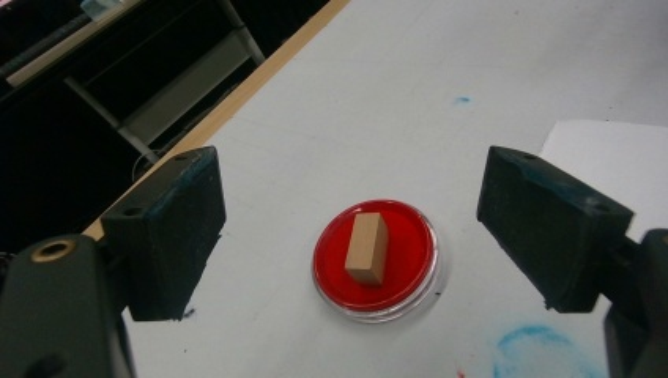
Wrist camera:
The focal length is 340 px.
1. What is the real-world size of the wooden block at its longest? Tell me briefly.
The overall length of the wooden block works out to 39 millimeters.
2. I'm curious how wide the wooden block is. Tell me briefly.
The breadth of the wooden block is about 21 millimeters.
